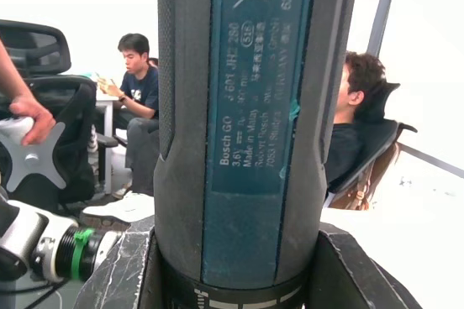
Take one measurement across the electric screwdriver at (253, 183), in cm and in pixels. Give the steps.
Real size ≈ 3.5 cm
Endpoints: (154, 181), (325, 185)
Apparent size = sqrt((325 - 154)^2 + (185 - 181)^2) = 171 px
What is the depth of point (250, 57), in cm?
5.6
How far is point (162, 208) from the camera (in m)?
0.070
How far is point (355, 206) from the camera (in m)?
1.243
